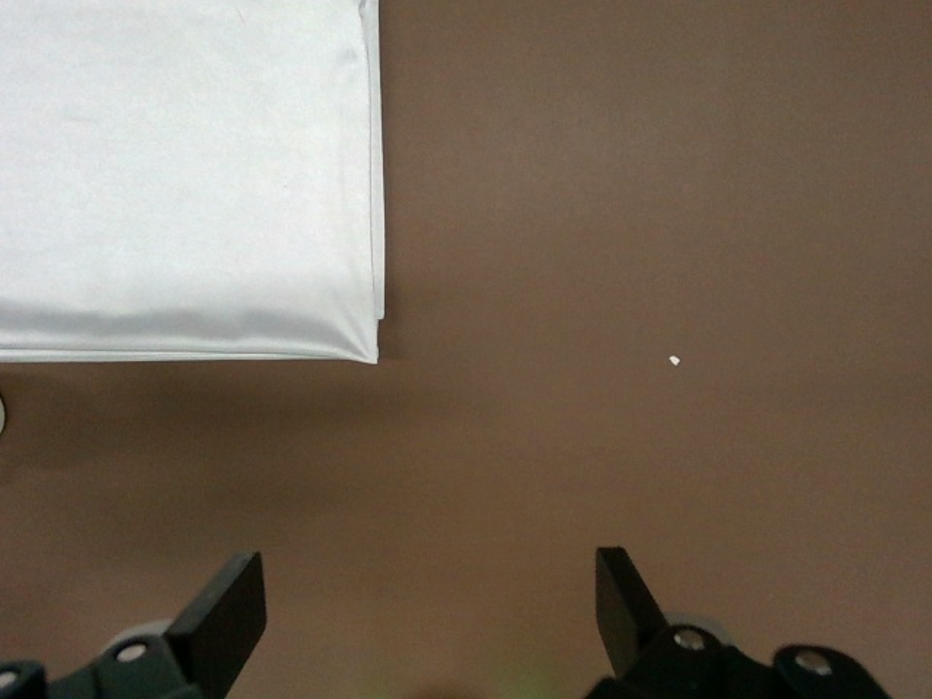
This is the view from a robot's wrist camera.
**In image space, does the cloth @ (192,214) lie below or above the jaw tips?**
above

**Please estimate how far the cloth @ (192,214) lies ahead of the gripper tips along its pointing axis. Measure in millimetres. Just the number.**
349

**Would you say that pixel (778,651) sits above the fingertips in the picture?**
no

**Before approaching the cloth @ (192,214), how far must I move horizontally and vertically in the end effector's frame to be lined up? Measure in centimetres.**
22.9 to the left and 14.1 up

